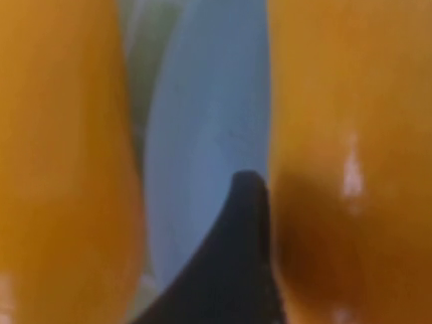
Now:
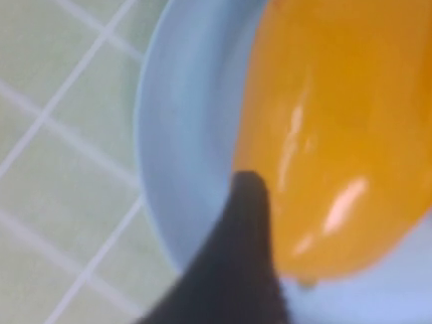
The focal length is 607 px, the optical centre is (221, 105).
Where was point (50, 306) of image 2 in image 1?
out of view
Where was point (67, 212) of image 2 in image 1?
out of view
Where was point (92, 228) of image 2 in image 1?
out of view
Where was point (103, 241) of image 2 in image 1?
out of view
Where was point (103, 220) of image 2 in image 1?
out of view
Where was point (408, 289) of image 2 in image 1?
out of view
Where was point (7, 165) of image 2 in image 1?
out of view
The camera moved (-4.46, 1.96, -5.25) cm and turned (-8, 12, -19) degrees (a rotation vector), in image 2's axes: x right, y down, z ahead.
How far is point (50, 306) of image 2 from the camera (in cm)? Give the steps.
Same point in image 1: out of view, so can't triangulate
Depth: about 22.9 cm
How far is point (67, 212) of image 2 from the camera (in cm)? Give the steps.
Same point in image 1: out of view, so can't triangulate
Depth: about 22.6 cm
